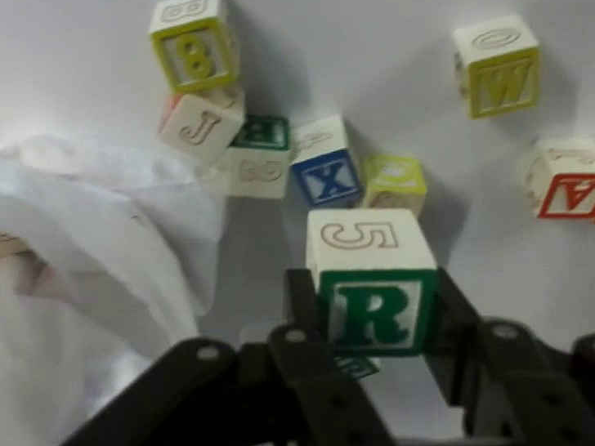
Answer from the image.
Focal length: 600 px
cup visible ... No.
